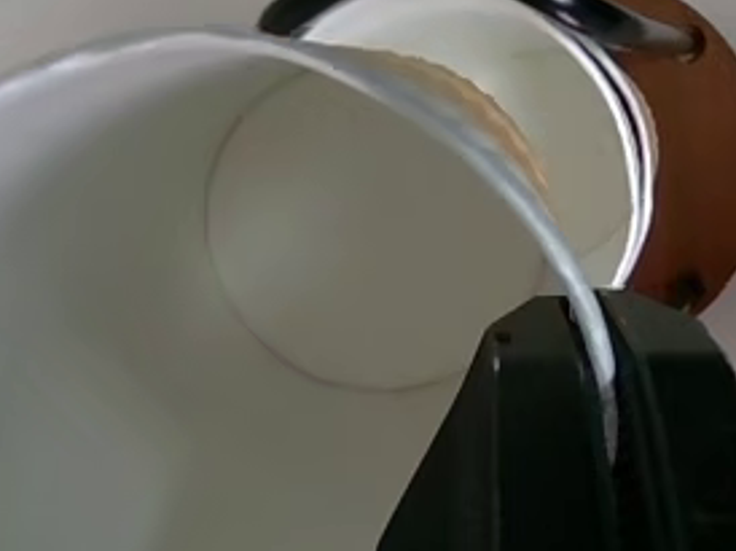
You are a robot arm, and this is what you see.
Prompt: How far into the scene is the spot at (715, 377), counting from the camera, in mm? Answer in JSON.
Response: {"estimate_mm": 73}

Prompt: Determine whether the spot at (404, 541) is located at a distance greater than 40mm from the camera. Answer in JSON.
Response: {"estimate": true}

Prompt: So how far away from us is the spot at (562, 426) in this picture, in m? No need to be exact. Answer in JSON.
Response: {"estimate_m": 0.07}

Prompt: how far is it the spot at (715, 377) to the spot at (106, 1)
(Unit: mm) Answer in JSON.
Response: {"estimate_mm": 283}

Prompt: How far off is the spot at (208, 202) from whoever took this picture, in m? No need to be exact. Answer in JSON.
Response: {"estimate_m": 0.16}

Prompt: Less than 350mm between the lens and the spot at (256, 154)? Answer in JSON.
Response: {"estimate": true}

